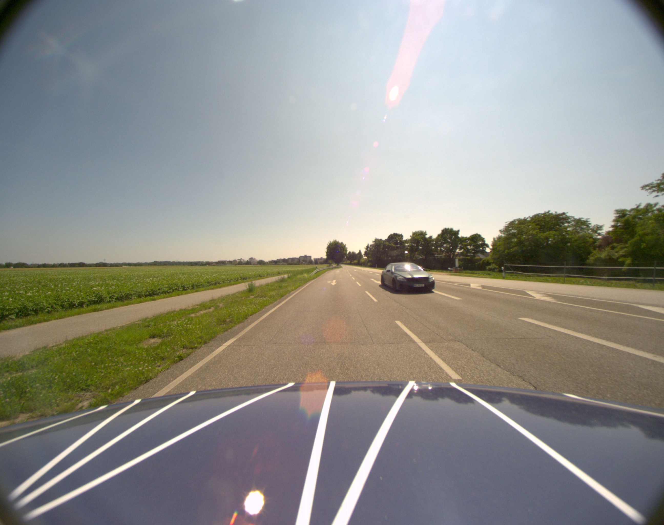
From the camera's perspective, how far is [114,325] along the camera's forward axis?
7.06 metres

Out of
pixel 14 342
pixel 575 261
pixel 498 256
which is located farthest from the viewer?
pixel 498 256

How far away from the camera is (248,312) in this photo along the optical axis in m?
7.94

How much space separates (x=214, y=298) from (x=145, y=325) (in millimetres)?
5559

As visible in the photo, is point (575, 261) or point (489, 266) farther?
point (489, 266)

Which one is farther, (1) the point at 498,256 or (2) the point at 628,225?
(1) the point at 498,256

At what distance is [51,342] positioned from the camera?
18.2ft

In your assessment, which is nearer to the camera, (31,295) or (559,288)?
(31,295)

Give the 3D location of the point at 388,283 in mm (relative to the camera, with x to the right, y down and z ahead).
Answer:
(3062, 997, 12976)

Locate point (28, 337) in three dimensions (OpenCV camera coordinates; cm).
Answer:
(-794, 189, 606)

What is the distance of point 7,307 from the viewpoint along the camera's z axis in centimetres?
777

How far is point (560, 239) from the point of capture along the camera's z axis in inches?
2097

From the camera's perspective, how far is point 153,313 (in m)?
8.73

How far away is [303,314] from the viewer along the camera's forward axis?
763 cm

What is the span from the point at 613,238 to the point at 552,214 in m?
20.8

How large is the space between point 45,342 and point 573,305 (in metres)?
15.2

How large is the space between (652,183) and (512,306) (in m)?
44.5

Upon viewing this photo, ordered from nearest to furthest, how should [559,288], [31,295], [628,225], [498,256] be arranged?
[31,295], [559,288], [628,225], [498,256]

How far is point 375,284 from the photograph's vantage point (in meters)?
16.8

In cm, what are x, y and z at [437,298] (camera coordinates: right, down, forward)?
(444, 142, 996)

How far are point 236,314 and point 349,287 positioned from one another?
8.54 metres

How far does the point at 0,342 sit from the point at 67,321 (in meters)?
2.11

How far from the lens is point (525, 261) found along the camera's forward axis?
53240 millimetres
